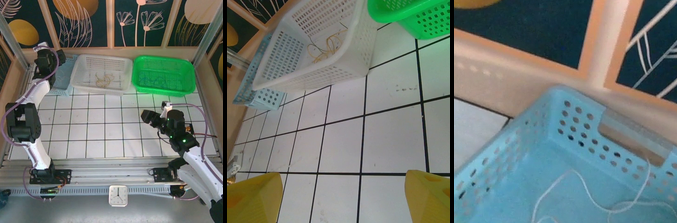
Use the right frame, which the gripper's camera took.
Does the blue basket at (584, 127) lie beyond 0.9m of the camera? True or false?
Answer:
False.
